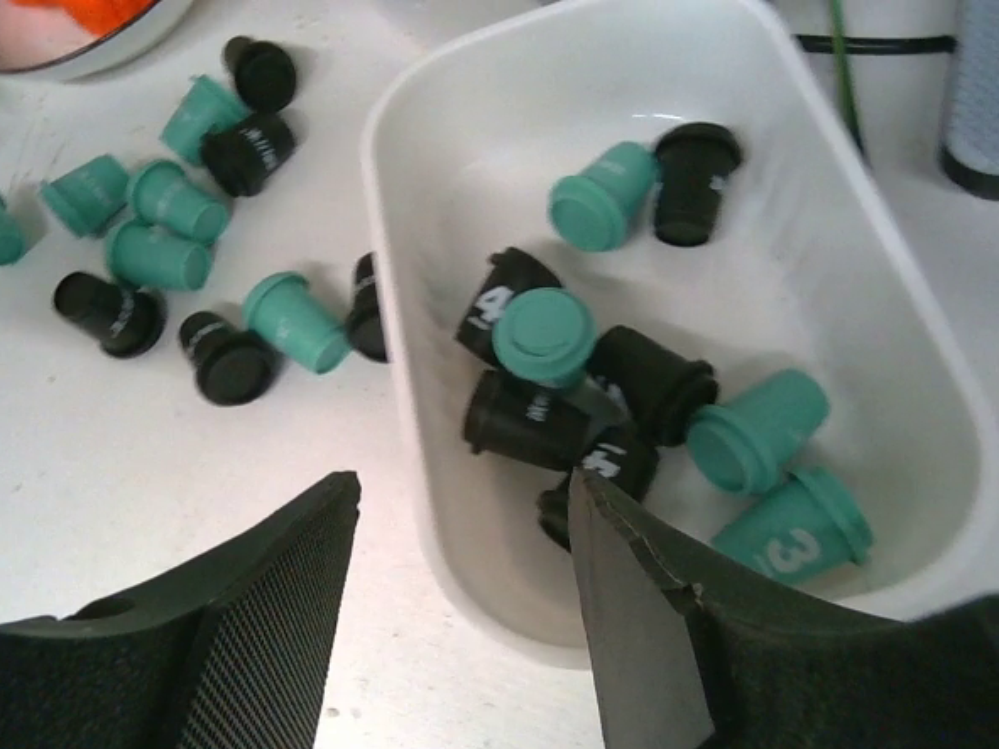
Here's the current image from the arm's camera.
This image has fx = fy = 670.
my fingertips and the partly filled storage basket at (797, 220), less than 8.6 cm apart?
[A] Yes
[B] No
[B] No

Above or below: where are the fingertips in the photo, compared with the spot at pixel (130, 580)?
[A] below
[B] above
[B] above

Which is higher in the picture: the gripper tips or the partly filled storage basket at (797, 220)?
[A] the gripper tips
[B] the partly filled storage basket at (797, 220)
[B] the partly filled storage basket at (797, 220)

